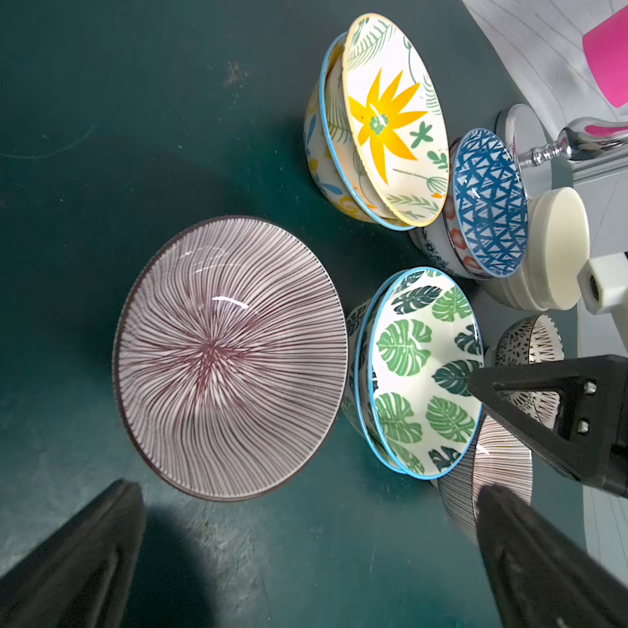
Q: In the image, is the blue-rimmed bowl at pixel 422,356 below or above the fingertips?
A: above
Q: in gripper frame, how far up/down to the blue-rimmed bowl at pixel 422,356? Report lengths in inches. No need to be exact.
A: down 3 inches
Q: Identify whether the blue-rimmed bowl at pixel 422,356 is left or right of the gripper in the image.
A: right
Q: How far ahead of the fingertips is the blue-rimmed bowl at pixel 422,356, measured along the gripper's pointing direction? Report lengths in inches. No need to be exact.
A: 6 inches
